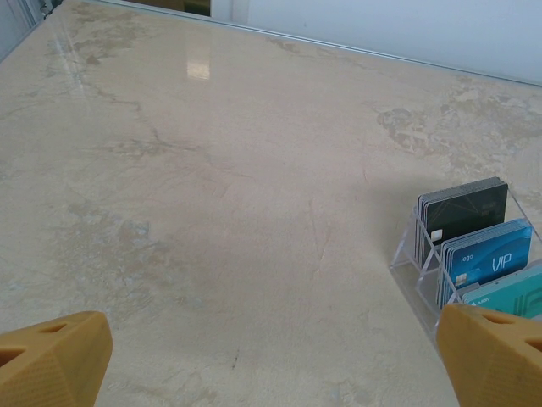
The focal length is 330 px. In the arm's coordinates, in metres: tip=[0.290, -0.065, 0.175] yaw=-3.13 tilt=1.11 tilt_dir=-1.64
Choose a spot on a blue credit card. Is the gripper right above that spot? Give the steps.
Blue credit card: pixel (514, 294)
Going straight down, the gripper lands at: (229, 395)
Offset right in the picture ≈ 0.207 m
Offset up in the picture ≈ 0.065 m
Picture right, in the arm's axes = (cos(yaw), sin(yaw)) = (cos(-3.13), sin(-3.13)) = (-1.000, -0.012)
Picture up, in the arm's axes = (-sin(yaw), cos(yaw)) = (0.012, -1.000)
Move = offset right × picture right + offset up × picture up = 0.207 × (-1.000, -0.012) + 0.065 × (0.012, -1.000) = (-0.206, -0.067) m
New position = tip + move = (0.290, -0.065) + (-0.206, -0.067) = (0.084, -0.132) m
Distance to move = √((-0.206)² + (-0.067)²) = 0.217 m
Lined up (within 0.02 m)? 0.217 ≥ 0.02, so no
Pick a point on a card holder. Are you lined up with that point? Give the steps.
Card holder: pixel (407, 275)
Going straight down, the gripper lands at: (229, 395)
Offset right in the picture ≈ 0.149 m
Offset up in the picture ≈ 0.094 m
Picture right, in the arm's axes = (cos(yaw), sin(yaw)) = (cos(-3.13), sin(-3.13)) = (-1.000, -0.012)
Picture up, in the arm's axes = (-sin(yaw), cos(yaw)) = (0.012, -1.000)
Move = offset right × picture right + offset up × picture up = 0.149 × (-1.000, -0.012) + 0.094 × (0.012, -1.000) = (-0.148, -0.096) m
New position = tip + move = (0.290, -0.065) + (-0.148, -0.096) = (0.142, -0.161) m
Distance to move = √((-0.148)² + (-0.096)²) = 0.176 m
Lined up (within 0.02 m)? 0.176 ≥ 0.02, so no
